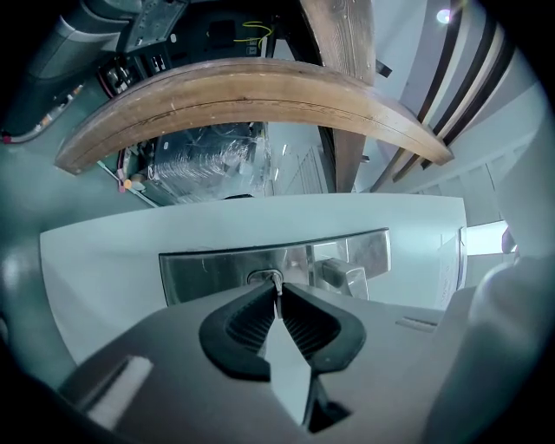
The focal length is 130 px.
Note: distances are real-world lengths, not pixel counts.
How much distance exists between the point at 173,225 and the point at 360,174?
4.198 metres

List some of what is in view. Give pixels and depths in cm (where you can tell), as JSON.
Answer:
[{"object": "lock plate", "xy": [207, 273], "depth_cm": 13.0}, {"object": "key", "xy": [275, 280]}]

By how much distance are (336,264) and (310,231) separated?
1.94 inches

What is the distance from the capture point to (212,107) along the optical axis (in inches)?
10.37

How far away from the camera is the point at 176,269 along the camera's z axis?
0.125m

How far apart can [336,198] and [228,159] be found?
2.394 ft

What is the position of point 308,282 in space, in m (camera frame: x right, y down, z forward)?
(0.036, 0.072, 0.142)

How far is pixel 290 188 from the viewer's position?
3551mm

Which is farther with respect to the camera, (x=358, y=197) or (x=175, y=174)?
(x=175, y=174)

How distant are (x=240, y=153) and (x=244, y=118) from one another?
0.410 metres

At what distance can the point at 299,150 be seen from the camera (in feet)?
8.679

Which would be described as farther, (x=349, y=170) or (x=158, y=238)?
(x=349, y=170)

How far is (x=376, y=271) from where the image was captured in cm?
16.2

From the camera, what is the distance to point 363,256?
0.159 metres

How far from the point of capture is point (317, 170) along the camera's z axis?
2.646 metres

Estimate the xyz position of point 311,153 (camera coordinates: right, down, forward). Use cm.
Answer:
(80.0, -153.8, 276.5)

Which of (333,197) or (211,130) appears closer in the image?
(333,197)

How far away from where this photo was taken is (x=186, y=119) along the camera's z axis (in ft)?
0.893
